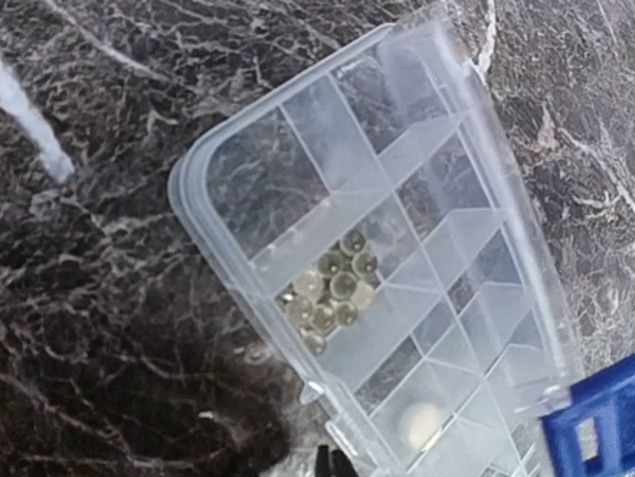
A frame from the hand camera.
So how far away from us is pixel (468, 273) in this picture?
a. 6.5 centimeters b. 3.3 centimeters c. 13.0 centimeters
c
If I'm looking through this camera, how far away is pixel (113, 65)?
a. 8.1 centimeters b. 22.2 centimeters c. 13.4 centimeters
a
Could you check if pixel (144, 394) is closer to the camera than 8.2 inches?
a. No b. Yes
b
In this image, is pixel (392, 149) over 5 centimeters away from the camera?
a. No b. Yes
b
